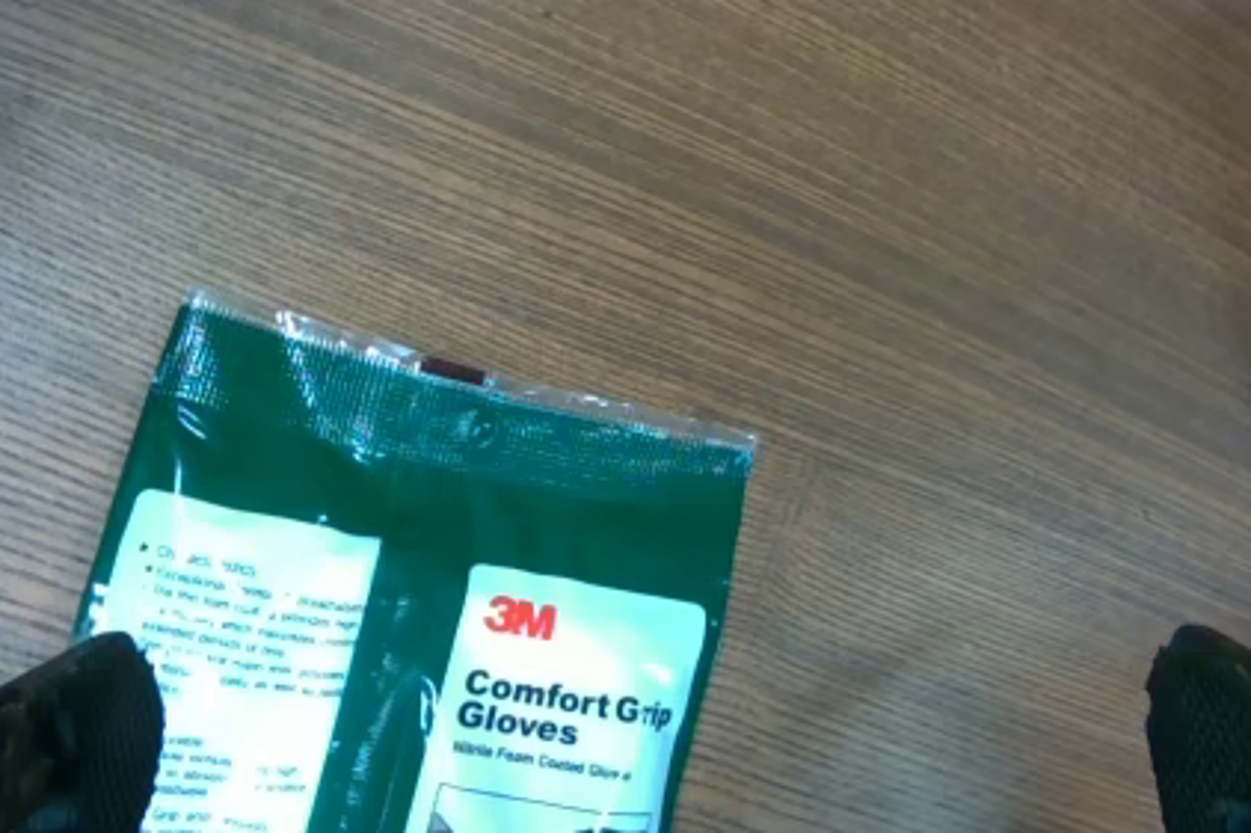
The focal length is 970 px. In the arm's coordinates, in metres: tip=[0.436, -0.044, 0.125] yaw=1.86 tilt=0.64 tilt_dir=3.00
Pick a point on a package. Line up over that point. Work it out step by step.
Package: at (410, 570)
Where the gripper would land: (483, 558)
Gap right in the image ≈ -0.016 m
Gap up in the image ≈ -0.001 m
Image right, in the arm's axes = (cos(yaw), sin(yaw)) = (cos(1.86), sin(1.86)) = (-0.285, 0.958)
Image up, in the arm's axes = (-sin(yaw), cos(yaw)) = (-0.958, -0.285)
Move = gap right × image right + gap up × image up = -0.016 × (-0.285, 0.958) + (-0.001) × (-0.958, -0.285) = (0.006, -0.015) m
New position = tip + move = (0.436, -0.044) + (0.006, -0.015) = (0.442, -0.059) m
Length of the move = √(0.006² + (-0.015)²) = 0.016 m
Lined up before the move (within 0.02 m)? 0.016 < 0.02, so yes
